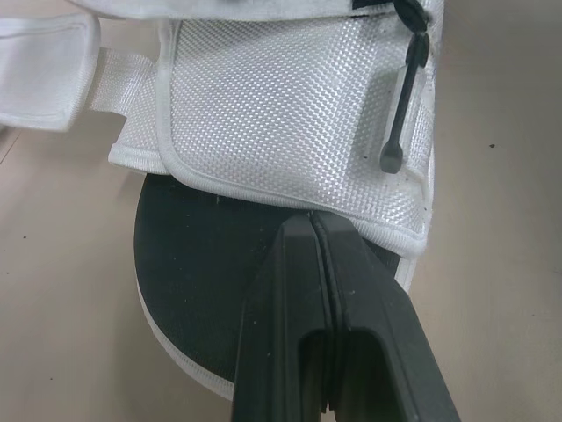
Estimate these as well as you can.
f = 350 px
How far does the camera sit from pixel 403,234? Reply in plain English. 9.1 centimetres.
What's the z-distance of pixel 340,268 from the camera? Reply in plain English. Pixel 340,268 sits about 6.5 centimetres away.
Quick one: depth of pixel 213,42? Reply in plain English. I'd say 11.8 centimetres.
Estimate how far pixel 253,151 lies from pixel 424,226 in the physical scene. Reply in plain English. The distance is about 5.3 centimetres.
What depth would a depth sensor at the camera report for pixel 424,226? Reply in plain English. About 9.7 centimetres.
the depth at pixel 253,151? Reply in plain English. It's 10.1 centimetres away.
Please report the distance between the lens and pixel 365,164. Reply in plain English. The depth is 9.3 centimetres.
